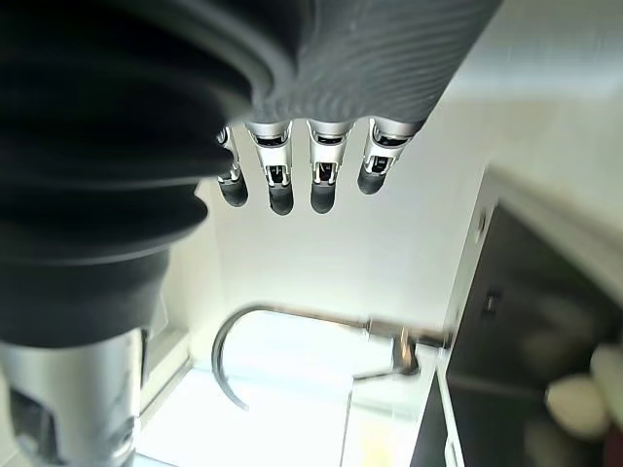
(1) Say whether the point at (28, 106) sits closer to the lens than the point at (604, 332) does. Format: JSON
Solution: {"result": true}
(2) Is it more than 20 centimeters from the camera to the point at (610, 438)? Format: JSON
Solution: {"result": true}
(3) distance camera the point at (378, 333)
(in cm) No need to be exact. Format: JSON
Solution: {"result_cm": 51}
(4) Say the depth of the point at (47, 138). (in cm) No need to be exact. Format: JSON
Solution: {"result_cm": 4}
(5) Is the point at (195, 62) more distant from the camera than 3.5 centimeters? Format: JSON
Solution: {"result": true}
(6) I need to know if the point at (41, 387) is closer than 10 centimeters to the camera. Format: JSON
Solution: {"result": true}
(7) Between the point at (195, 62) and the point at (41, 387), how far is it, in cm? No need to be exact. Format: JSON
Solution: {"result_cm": 6}
